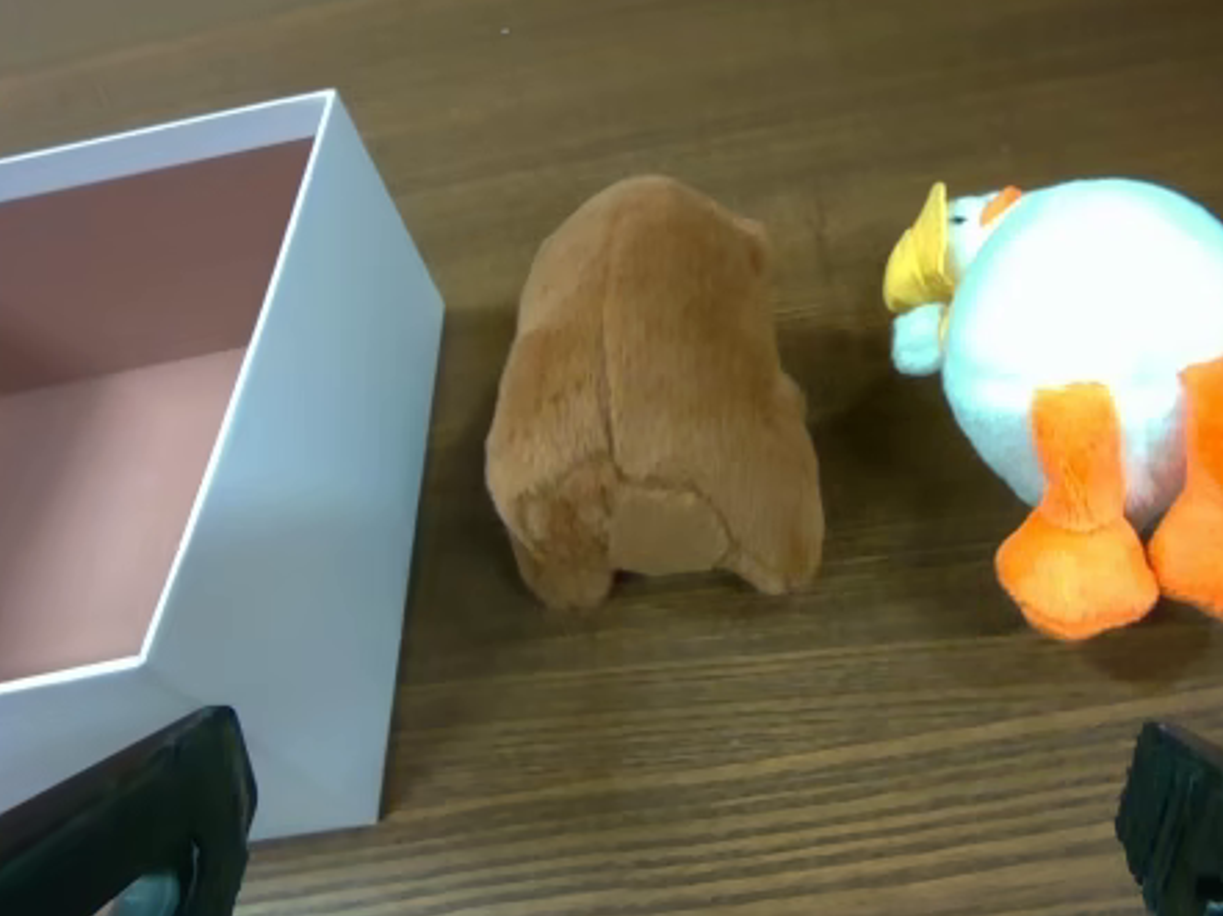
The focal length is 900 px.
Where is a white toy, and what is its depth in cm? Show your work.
Pixel: (1088, 305)
Edge pixels: (1074, 184), (1125, 624)
Span in the image = sqrt((1125 - 1074)^2 + (624 - 184)^2) = 443 px
Physical span ≈ 9.3 cm
Distance from the camera = focal length * physical span / span in the image = 900 * 9.3 / 443 = 18.9 cm
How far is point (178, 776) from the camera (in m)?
0.080
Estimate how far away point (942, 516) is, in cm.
24.9
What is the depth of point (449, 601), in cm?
25.7
